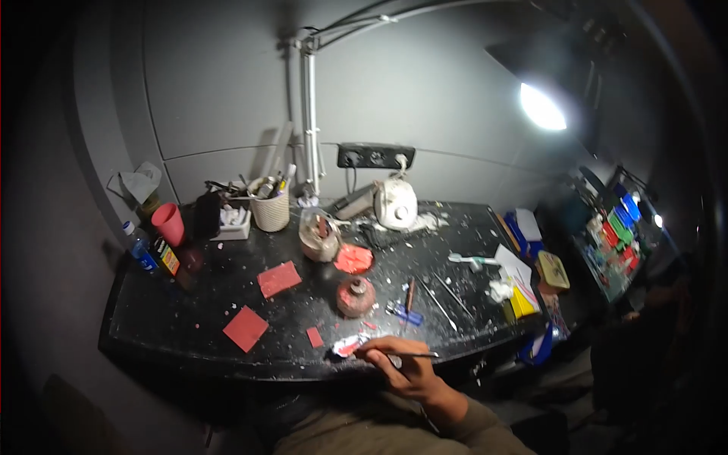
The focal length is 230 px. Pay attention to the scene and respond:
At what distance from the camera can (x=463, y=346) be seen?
1.403 feet

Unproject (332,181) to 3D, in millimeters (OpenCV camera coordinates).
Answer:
(-78, -167, 649)

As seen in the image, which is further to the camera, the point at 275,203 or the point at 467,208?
the point at 467,208

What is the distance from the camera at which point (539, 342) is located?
1.717 ft

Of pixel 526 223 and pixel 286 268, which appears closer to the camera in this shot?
pixel 286 268

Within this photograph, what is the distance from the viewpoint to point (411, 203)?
60.4 cm

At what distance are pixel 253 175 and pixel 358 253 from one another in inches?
15.29

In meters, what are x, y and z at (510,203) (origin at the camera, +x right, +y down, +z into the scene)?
(0.650, -0.157, 0.851)

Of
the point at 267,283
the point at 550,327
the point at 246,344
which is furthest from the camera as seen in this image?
the point at 550,327

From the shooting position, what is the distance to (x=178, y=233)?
0.447 m

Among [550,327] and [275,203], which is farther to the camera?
[550,327]

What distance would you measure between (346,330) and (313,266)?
0.168 meters

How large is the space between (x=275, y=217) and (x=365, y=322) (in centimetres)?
30.9

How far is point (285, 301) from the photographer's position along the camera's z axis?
44.6cm

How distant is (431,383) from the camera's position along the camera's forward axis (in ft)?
0.907

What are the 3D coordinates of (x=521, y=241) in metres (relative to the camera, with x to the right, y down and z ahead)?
(0.655, 0.006, 0.782)

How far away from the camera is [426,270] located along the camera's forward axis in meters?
0.545

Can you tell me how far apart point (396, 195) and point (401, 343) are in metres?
0.402

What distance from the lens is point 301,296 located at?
0.460 metres

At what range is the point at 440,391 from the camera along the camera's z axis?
287 mm

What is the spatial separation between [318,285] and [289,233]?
16.4 cm

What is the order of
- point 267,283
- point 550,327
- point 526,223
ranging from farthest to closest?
point 526,223, point 550,327, point 267,283

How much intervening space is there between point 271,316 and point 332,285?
147 mm
